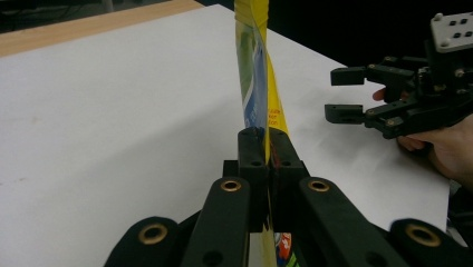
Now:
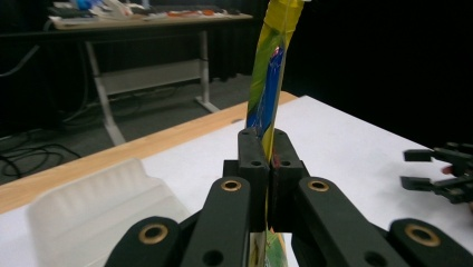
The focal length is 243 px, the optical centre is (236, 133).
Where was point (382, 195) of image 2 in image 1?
[301, 131]
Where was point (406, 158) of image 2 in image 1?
[334, 81]
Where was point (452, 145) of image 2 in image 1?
[389, 59]
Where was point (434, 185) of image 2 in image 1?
[366, 114]
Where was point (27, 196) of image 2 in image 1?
out of view
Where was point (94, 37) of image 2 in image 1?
out of view
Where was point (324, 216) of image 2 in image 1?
on the gripper
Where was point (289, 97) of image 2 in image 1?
[194, 5]
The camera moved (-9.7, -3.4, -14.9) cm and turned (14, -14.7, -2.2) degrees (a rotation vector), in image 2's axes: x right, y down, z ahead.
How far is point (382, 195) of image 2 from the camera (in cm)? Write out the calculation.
Same point in image 1: (301, 131)
Lens distortion: small
With the camera's turn undone = (301, 131) rotated by (-14, 14.7, 2.2) degrees = (377, 199)
Shift in x = 377 - 382 = -5 px, too small to triangulate
Depth ≈ 40.6 cm
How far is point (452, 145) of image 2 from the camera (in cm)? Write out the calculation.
Same point in image 1: (389, 59)
Lens distortion: small
With the camera's turn undone = (389, 59) rotated by (-14, 14.7, 2.2) degrees = (487, 120)
Shift in x = 487 - 452 = 35 px
Pixels from centre = 487 - 236 = 251 px
Depth = (focal length · move right - pixels from centre · move ahead) / shift = (243 · (-9.7) - 251 · (-14.9)) / 35 = (-2357.1 - (-3739.9)) / 35 = 1382.8 / 35 = 39.5 cm
